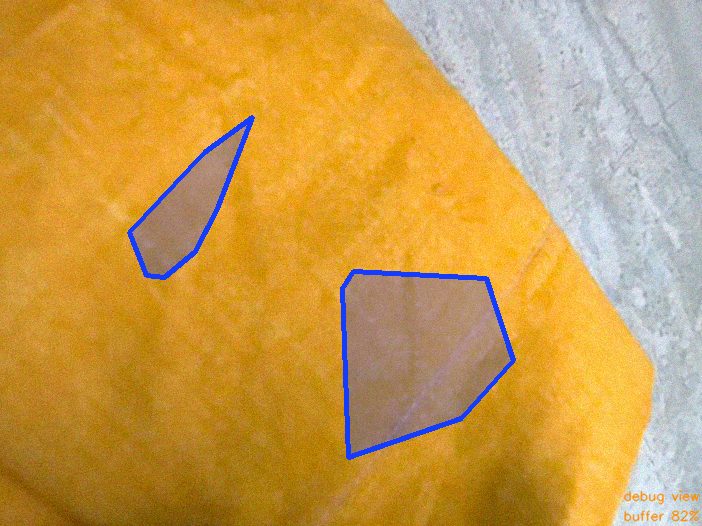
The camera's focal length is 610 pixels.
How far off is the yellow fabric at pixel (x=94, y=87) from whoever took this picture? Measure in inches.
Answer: 4.1 in.
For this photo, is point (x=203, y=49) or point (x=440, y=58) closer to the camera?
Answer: Point (x=203, y=49).
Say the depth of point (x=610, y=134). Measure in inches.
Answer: 6.9 in.
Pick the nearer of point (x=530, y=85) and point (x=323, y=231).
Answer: Point (x=323, y=231).
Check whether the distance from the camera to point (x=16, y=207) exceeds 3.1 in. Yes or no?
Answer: Yes.
